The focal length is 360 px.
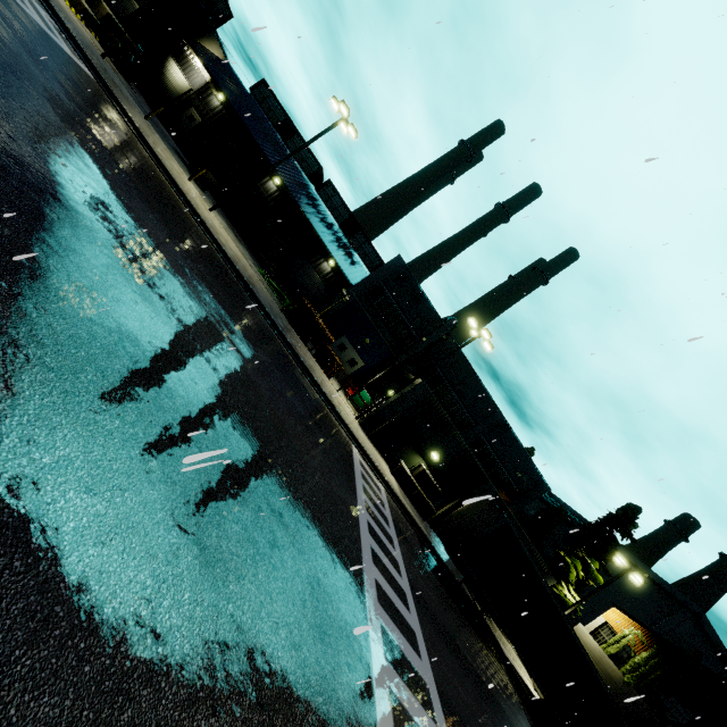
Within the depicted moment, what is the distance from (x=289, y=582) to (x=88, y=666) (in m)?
3.27

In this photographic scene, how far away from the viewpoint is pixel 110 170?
33.0ft

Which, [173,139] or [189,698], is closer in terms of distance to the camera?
[189,698]

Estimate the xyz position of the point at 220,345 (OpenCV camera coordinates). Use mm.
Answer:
(-3674, -454, 9367)

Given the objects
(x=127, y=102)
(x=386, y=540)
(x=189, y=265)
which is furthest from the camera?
(x=127, y=102)

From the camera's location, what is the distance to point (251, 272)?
21.8m

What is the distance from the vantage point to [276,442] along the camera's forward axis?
28.6ft

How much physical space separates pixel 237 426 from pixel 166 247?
6345 mm

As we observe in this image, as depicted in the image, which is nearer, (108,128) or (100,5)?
(108,128)

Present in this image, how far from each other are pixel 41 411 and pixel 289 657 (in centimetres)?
396

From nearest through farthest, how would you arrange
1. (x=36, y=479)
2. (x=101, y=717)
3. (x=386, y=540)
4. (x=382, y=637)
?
1. (x=101, y=717)
2. (x=36, y=479)
3. (x=382, y=637)
4. (x=386, y=540)

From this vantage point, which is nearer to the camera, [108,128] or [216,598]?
[216,598]

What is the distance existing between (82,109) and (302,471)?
1301 cm

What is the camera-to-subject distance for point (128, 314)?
612 centimetres

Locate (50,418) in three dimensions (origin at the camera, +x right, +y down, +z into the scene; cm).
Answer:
(-303, 53, 352)

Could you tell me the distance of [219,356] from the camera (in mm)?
8828

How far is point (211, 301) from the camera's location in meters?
11.1

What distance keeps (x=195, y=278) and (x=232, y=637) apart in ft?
32.2

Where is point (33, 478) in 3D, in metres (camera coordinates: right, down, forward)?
(-2.75, 0.96, 3.03)

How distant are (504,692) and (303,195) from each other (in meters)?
35.7

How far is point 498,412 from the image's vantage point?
31938mm

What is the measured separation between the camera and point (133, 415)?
183 inches

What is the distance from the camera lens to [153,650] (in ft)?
10.0
